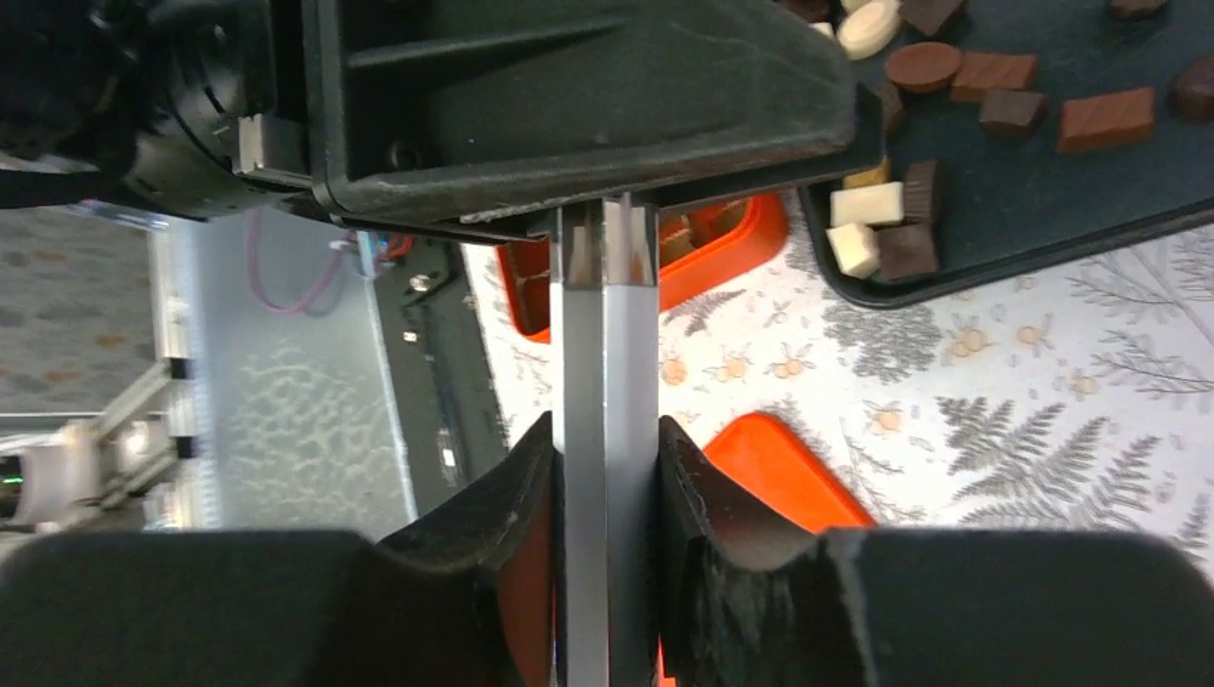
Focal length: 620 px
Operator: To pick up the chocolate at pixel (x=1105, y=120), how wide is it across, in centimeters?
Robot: 2.3
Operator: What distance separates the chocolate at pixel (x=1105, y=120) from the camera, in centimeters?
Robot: 28.6
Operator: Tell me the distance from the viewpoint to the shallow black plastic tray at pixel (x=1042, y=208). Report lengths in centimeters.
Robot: 30.9
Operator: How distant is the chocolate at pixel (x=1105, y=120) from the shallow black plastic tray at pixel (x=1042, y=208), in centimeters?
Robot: 4.4
